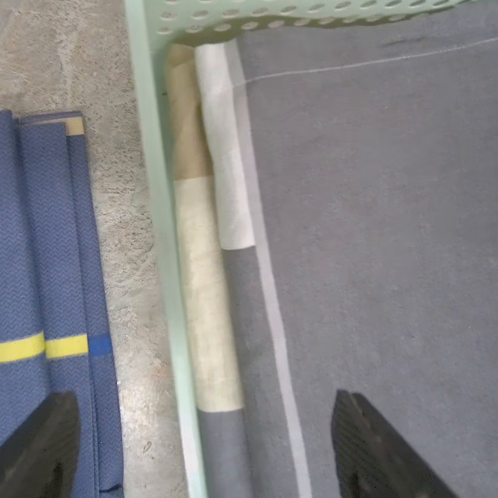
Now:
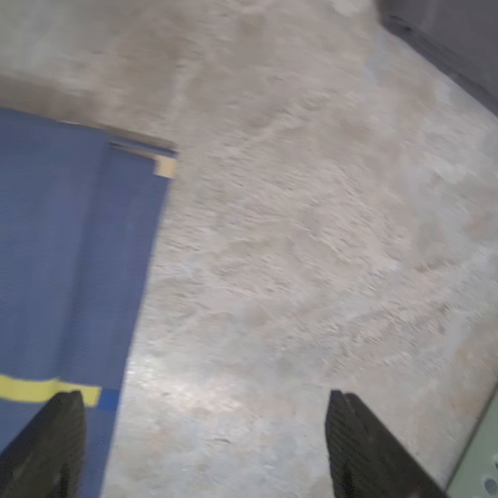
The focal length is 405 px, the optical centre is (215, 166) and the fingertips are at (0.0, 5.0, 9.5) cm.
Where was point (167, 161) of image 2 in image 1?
[75, 121]
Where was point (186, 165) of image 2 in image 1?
[96, 120]
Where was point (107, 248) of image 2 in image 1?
[48, 209]
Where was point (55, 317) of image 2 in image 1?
[20, 278]
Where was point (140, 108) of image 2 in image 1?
[39, 88]
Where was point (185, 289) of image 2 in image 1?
[136, 227]
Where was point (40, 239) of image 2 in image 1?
out of view
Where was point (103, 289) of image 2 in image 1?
[58, 245]
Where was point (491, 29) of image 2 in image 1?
out of view
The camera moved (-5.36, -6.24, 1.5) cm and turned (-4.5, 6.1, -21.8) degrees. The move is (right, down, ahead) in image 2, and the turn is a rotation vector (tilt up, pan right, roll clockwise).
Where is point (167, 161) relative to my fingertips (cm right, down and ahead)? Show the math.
Match in image 1: (75, 121)
Lens distortion: small
With the camera's turn undone = (75, 121) rotated by (4.5, -6.1, 21.8) degrees = (58, 26)
Disparity in y = 26 - 161 = -135 px
Pixels from centre = 26 - 166 = -140 px
Depth = (focal length * move down - pixels from centre * move ahead) / disparity = (405 * (-6.24) - (-140) * 1.5) / (-135) = (-2527.2 - (-210)) / (-135) = -2317.2 / (-135) = 17.2 cm
Right of the camera = (x - centre x) * depth / focal length = (167 - 215) * 17.2 / 405 = -2.0 cm
Down from the camera = (y - centre y) * depth / focal length = (161 - 166) * 17.2 / 405 = -0.2 cm
From the fingertips = (right, down, depth) - fingertips = (-2.0, -0.2, 17.2) - (0.0, 5.0, 9.5) = (-2.0, -5.2, 7.7) cm
Would the fingertips close on that exact spot? no
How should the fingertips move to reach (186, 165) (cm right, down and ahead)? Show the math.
Match in image 1: (96, 120)
Lens distortion: small
With the camera's turn undone = (96, 120) rotated by (4.5, -6.1, 21.8) degrees = (80, 34)
Disparity in y = 34 - 165 = -131 px
Pixels from centre = 34 - 166 = -132 px
Depth = (focal length * move down - pixels from centre * move ahead) / disparity = (405 * (-6.24) - (-132) * 1.5) / (-131) = (-2527.2 - (-198)) / (-131) = -2329.2 / (-131) = 17.8 cm
Right of the camera = (x - centre x) * depth / focal length = (186 - 215) * 17.8 / 405 = -1.3 cm
Down from the camera = (y - centre y) * depth / focal length = (165 - 166) * 17.8 / 405 = 0.0 cm
From the fingertips = (right, down, depth) - fingertips = (-1.3, 0.0, 17.8) - (0.0, 5.0, 9.5) = (-1.3, -5.0, 8.3) cm
Would the fingertips close on that exact spot? no
